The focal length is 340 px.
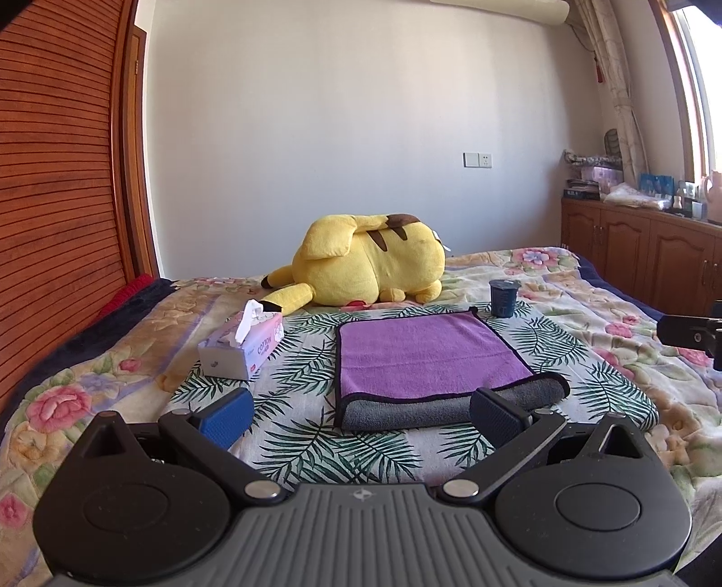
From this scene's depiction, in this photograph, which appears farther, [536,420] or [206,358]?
[206,358]

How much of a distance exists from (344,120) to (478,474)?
6.120 feet

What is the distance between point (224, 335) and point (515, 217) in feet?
6.014

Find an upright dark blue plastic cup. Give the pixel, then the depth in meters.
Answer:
(503, 298), 0.644 meters

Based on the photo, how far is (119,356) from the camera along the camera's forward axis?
1.724 ft

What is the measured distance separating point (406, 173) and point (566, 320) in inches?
51.81

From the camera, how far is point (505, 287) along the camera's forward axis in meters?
0.645

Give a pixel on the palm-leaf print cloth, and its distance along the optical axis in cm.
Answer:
[307,361], 53.0 cm

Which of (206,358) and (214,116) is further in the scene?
(214,116)

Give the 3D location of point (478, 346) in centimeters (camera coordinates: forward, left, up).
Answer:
(53.7, -18.9, -5.6)

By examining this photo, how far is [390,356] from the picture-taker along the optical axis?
0.527 meters

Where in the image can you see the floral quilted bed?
[587,307]

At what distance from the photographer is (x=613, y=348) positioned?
0.528 meters

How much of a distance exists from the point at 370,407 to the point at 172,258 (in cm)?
190.1

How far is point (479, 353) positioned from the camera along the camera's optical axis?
51.6 centimetres

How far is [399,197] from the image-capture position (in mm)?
1760

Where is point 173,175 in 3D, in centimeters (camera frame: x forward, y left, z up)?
(161.7, 111.4, 80.2)

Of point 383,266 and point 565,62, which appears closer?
point 383,266

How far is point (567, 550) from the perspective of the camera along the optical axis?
38 mm

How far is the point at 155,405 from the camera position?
1.433 ft
